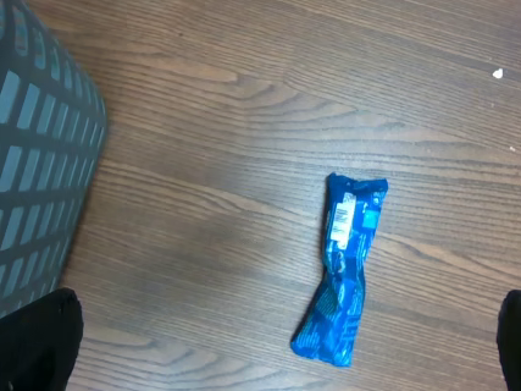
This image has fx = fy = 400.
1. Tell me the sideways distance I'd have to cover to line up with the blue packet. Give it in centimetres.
right: 5.7 centimeters
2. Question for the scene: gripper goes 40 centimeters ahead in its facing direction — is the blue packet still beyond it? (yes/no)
no
